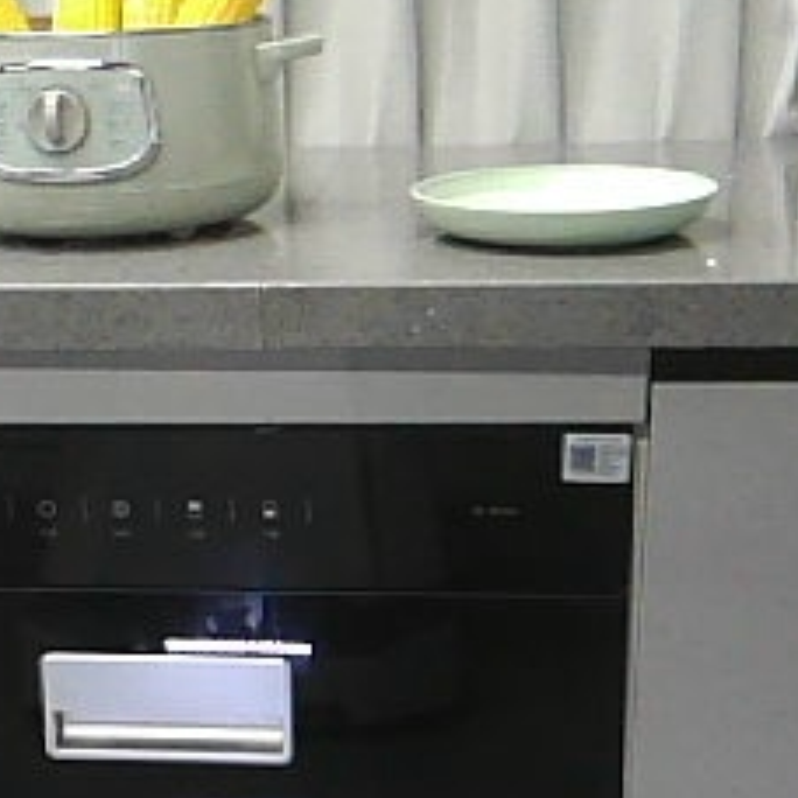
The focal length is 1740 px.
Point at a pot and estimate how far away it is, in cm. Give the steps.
Location: (61, 131)
Edge pixels: (101, 34), (107, 237)
Size in the image = sqrt((107 - 101)**2 + (237 - 34)**2) = 203 px
Actual size ~ 12.4 cm
Distance = focal length * actual size / size in the image = 1740 * 12.4 / 203 = 106.3 cm
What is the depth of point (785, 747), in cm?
108.5
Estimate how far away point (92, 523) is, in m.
1.086
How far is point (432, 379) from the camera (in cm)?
102.7
